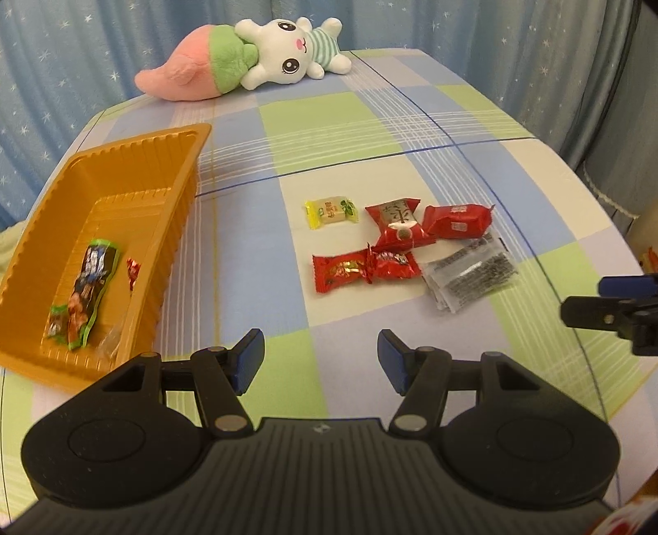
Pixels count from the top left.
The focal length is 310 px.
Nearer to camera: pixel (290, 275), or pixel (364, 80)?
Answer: Pixel (290, 275)
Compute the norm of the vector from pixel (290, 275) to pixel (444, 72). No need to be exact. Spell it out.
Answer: Fifty-one centimetres
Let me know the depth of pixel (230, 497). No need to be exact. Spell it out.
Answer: Four centimetres
